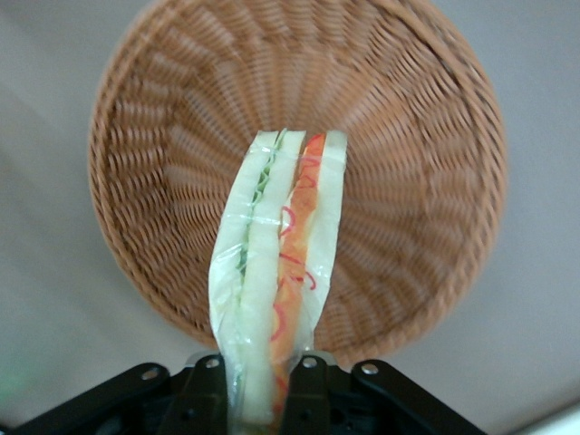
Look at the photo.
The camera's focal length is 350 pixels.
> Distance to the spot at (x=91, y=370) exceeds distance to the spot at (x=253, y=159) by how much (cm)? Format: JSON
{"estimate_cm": 24.9}
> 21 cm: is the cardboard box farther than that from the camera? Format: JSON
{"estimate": null}
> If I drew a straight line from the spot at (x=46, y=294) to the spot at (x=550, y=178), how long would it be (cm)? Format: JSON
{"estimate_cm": 49.5}
